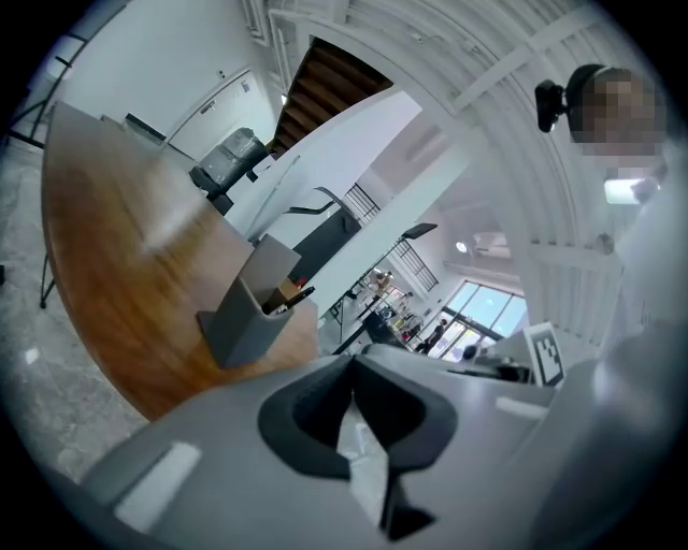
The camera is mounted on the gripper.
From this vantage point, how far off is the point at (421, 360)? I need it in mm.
103 mm
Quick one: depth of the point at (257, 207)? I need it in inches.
43.1 in
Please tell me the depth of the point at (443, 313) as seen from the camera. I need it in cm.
653.4 cm
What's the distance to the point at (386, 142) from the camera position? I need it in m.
2.525 m
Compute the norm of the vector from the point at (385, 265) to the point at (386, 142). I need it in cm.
445.2 cm
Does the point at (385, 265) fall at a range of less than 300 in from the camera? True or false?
true
